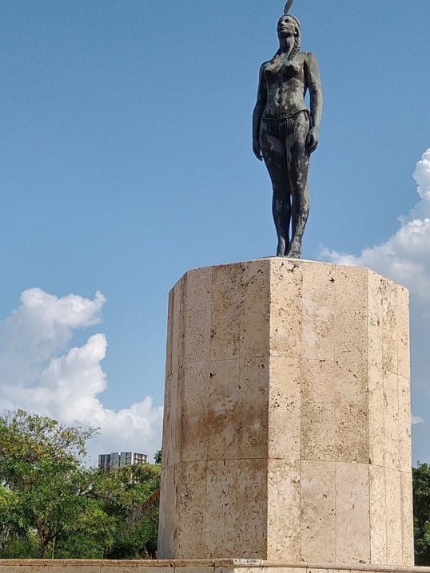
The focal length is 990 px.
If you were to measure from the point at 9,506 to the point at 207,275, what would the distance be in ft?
61.3

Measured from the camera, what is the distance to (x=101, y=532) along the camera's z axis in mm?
31047

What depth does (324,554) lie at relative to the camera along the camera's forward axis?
11.3 m

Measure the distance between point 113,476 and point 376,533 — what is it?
3048 centimetres

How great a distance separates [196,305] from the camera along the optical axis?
12.5 metres

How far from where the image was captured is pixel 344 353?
1192 cm

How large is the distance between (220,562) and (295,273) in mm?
3659

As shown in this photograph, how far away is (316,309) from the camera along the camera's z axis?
11963 mm

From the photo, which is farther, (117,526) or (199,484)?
(117,526)

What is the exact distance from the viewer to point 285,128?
13218 mm

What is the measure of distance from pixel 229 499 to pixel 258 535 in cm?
55

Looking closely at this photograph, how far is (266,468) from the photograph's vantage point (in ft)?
37.5

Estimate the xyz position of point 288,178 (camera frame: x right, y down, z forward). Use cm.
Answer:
(100, -146, 1335)

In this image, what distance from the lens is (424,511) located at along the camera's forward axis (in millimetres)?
35912

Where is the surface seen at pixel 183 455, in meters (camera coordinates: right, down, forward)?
(-0.38, 2.05, 12.16)

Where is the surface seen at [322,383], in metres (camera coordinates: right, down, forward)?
(1.27, 1.15, 11.78)

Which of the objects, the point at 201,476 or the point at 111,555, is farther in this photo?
the point at 111,555

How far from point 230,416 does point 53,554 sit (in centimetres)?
2102

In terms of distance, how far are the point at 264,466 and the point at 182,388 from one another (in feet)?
5.22

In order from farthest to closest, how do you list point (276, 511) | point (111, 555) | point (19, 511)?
point (111, 555) → point (19, 511) → point (276, 511)

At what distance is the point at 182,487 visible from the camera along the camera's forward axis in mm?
11999

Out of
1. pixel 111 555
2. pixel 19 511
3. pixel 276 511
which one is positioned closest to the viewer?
pixel 276 511

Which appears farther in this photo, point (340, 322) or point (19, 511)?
point (19, 511)
